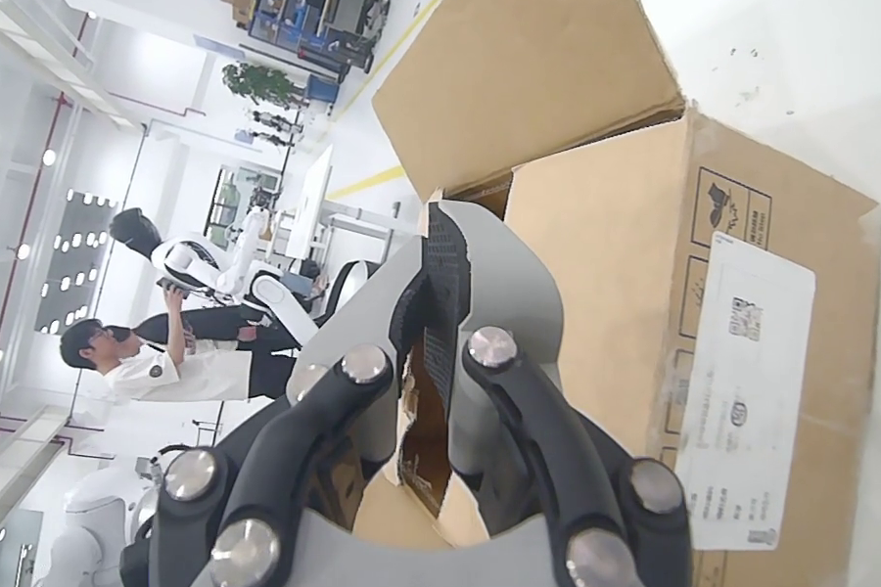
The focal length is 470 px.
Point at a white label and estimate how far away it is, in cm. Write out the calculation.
Pixel: (740, 420)
Edges: (719, 550), (767, 251)
Size in pixels = √((767 − 719)² + (550 − 251)²) = 303 px
Actual size ≈ 12.7 cm
Depth = focal length × actual size ÷ size in pixels = 470 × 12.7 ÷ 303 = 19.7 cm
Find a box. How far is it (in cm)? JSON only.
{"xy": [623, 237], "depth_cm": 20.1}
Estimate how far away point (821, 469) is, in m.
0.209
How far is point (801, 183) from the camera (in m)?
0.214
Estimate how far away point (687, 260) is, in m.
0.184
